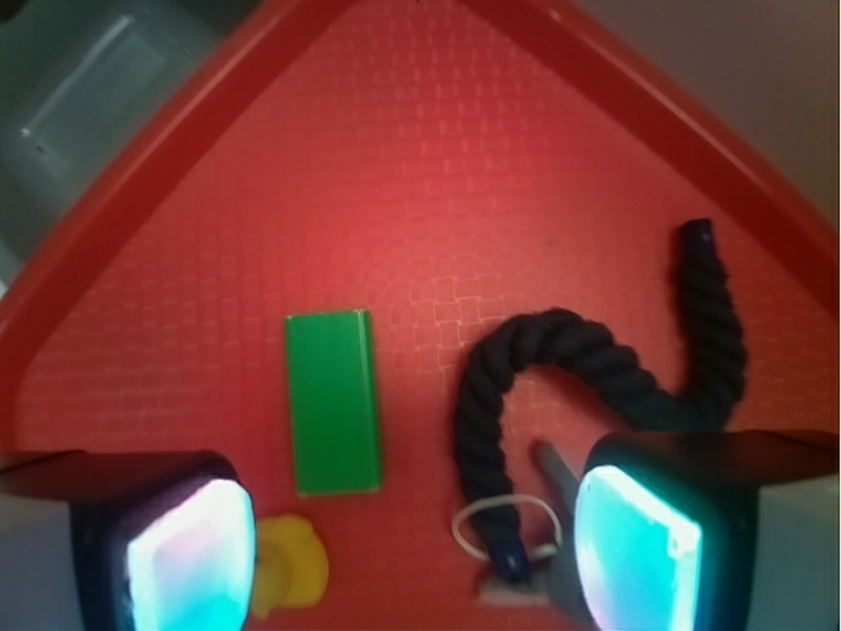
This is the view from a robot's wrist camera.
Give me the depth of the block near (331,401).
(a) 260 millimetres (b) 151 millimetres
b
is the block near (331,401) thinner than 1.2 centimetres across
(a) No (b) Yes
a
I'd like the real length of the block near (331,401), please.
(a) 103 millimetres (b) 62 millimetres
b
